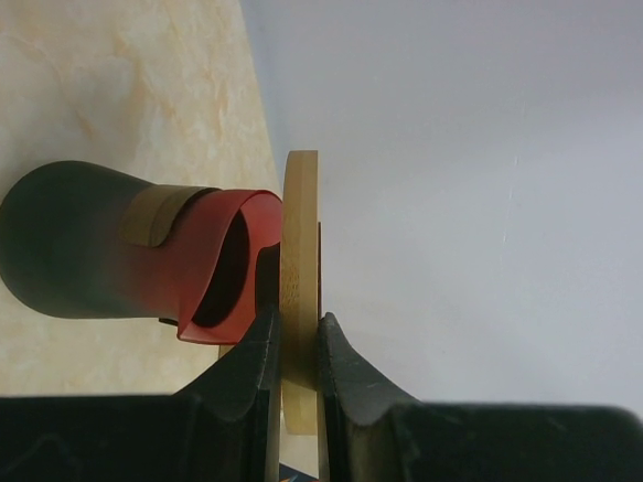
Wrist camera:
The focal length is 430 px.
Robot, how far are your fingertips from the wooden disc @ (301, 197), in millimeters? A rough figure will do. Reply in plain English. The separation between the fingertips and the wooden disc @ (301, 197) measures 42mm.
